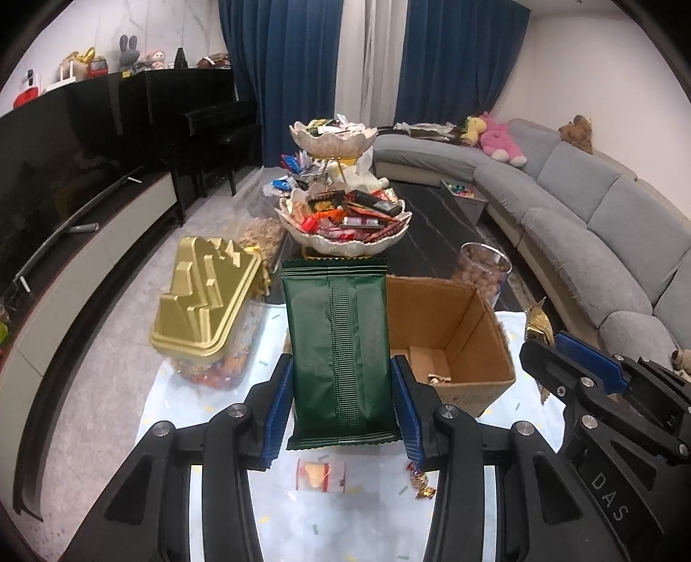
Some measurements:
To push the dark green snack packet at pixel (339, 346) away from the gold-lidded candy jar at pixel (207, 302), which side of the dark green snack packet at pixel (339, 346) does my hand go on, left or right, from the camera's view?
1. left 2. right
-> 1. left
If the robot exchanged the positions of the dark green snack packet at pixel (339, 346) and the gold-lidded candy jar at pixel (207, 302), would the dark green snack packet at pixel (339, 346) appear on the left or right of the gold-lidded candy jar at pixel (207, 302)?
1. left 2. right
-> 1. left
If I tell someone to run a cable straight from the camera to one object, which needs more cable, the gold candy at pixel (537, 324) or the gold-lidded candy jar at pixel (207, 302)?
1. the gold candy 2. the gold-lidded candy jar
-> 2. the gold-lidded candy jar
